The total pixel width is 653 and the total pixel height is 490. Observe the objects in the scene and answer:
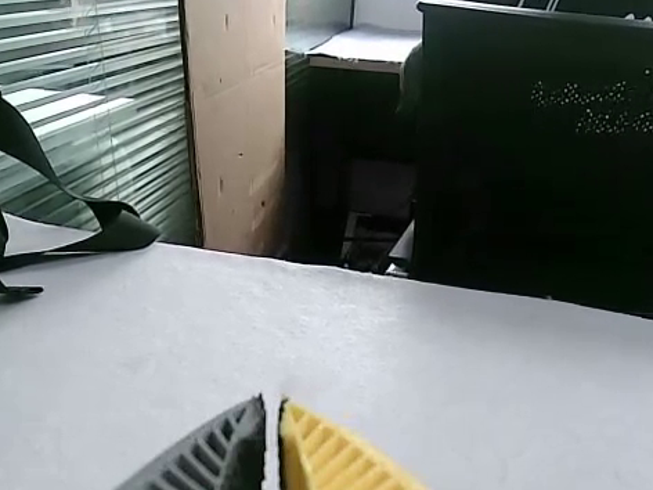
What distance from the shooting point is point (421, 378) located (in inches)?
15.10

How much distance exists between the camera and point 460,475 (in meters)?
0.313

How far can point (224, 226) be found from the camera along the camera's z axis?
47.75 inches

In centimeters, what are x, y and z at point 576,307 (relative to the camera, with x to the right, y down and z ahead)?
(18.8, 4.8, 47.4)

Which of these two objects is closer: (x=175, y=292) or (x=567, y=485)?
(x=567, y=485)

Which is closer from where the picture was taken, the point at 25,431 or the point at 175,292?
the point at 25,431

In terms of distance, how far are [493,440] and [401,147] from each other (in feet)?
5.086

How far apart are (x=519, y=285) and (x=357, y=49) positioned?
4.052 feet

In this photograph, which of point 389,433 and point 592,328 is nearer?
point 389,433

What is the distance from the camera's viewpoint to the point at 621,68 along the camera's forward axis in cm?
48.6

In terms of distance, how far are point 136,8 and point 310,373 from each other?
683mm

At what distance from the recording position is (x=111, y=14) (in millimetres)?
827

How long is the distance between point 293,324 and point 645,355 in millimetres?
236

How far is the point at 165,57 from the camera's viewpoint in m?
0.960

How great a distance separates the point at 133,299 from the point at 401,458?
0.233 m

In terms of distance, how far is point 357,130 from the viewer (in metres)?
1.849

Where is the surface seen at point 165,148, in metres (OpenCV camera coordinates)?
(-0.256, -0.152, 0.993)

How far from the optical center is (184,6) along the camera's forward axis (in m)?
0.951

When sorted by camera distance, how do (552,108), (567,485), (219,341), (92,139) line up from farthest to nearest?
(92,139)
(552,108)
(219,341)
(567,485)

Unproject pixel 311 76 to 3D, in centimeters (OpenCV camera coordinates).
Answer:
(-3.9, -44.1, 167.3)

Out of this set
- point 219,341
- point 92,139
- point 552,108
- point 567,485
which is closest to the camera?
point 567,485

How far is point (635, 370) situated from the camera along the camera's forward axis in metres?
0.402

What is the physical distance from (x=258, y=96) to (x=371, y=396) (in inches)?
40.16
